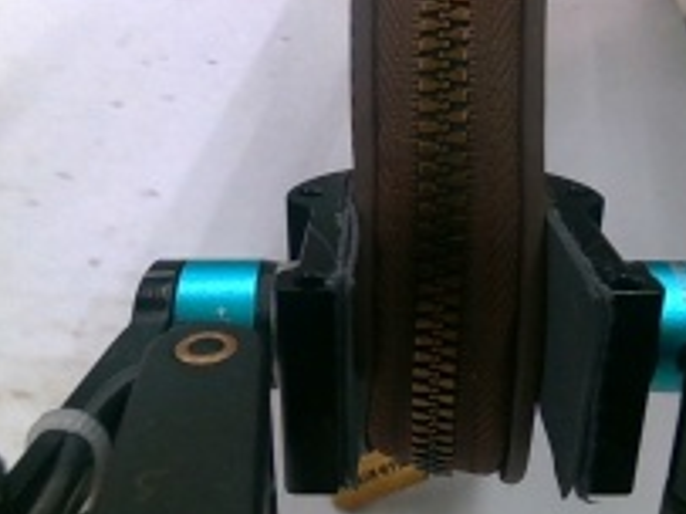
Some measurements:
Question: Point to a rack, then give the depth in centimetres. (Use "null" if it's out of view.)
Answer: null

Question: depth of the point at (x=657, y=316)
In centimetres, please. Digits only.
Answer: 7.6

Question: What distance is the pouch from the camera at (centimetres)? Digits only. (Use "null" if it's out of view.)
Answer: 9.0

